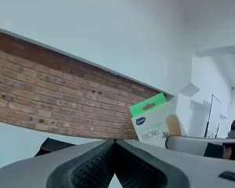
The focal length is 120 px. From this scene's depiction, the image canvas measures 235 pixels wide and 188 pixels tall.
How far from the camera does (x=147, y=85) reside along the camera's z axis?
1.306 m

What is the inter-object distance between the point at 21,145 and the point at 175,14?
2.412 m

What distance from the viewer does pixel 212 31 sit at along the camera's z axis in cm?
133.5

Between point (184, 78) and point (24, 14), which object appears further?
point (184, 78)

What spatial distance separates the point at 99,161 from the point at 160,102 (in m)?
0.146

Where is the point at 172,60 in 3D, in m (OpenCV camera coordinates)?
(0.768, -0.449, 1.511)

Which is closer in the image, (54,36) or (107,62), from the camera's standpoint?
(54,36)

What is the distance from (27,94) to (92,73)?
0.579 metres

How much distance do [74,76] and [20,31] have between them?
54.5 cm

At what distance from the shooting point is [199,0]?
1.442 meters

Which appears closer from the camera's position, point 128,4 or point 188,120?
point 128,4

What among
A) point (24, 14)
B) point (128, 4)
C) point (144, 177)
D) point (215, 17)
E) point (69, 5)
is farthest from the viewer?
point (215, 17)

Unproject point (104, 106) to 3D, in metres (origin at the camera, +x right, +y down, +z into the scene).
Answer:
(-0.126, 0.120, 1.155)

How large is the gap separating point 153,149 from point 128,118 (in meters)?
1.261

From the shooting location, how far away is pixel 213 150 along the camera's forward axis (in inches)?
4.70

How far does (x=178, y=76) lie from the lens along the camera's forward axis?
5.139 ft

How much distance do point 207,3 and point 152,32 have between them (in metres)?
1.365

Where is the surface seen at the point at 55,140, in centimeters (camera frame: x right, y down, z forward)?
(-37.7, 29.3, 65.7)

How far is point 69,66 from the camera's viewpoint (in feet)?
3.087

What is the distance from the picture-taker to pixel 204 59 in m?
2.179

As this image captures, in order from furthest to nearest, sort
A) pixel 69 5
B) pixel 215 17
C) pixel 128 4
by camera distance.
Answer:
pixel 215 17 → pixel 128 4 → pixel 69 5

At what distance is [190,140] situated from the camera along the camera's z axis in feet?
0.470

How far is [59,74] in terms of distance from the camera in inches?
35.45
